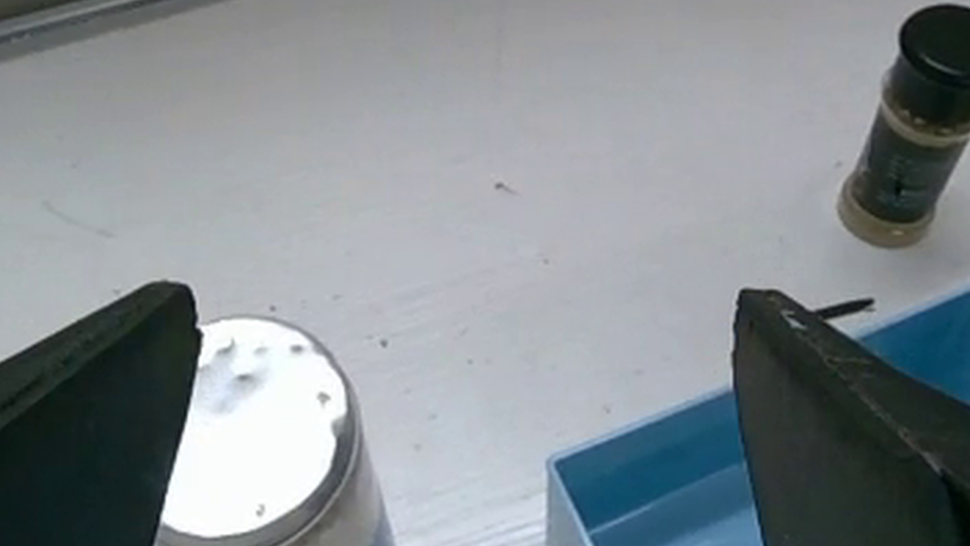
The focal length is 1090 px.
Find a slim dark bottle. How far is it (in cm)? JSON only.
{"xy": [954, 53], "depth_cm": 38.6}
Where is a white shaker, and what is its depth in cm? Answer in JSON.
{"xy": [276, 539], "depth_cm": 24.4}
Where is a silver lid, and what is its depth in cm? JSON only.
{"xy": [271, 442], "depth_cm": 25.0}
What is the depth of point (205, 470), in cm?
24.6
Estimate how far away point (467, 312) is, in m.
0.445
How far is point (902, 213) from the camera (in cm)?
44.7
